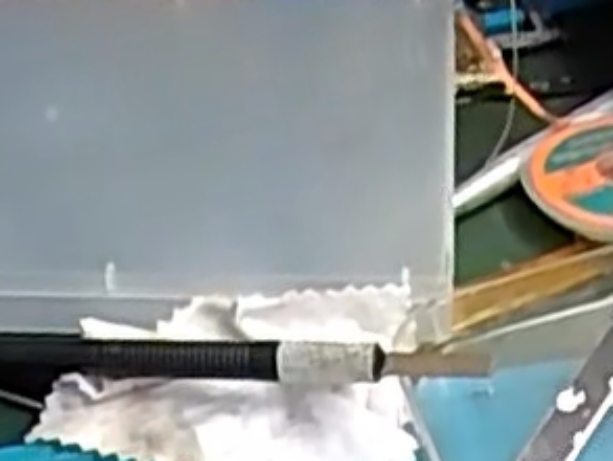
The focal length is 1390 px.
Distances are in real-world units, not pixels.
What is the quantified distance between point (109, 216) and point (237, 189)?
0.096 ft

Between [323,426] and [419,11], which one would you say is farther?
[419,11]

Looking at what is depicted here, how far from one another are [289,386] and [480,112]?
12.2 centimetres

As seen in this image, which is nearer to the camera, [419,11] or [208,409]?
[208,409]

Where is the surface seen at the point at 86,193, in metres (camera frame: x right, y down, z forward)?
(-0.049, -0.008, 0.310)

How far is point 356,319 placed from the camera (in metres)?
0.282

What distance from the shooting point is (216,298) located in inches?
11.14

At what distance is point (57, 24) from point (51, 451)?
0.121 meters

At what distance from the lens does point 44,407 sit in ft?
0.912

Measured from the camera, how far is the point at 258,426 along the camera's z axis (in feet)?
0.891

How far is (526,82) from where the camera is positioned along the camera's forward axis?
0.358 metres

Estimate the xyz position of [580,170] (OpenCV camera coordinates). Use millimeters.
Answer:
(62, -14, 319)

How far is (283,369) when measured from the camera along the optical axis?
0.266 m

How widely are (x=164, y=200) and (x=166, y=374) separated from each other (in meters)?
0.047

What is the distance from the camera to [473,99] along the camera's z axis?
14.28 inches

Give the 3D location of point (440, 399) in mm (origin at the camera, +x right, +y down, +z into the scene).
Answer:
(26, 33, 275)

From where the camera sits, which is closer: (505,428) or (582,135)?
(505,428)

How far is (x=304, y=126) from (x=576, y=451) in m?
0.099

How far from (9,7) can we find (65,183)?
0.065 meters

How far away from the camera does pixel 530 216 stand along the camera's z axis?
32.8cm

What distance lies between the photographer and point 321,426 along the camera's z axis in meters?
0.267

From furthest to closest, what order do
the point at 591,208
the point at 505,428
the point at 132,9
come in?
the point at 132,9 → the point at 591,208 → the point at 505,428

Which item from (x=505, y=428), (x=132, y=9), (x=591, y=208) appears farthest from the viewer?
(x=132, y=9)
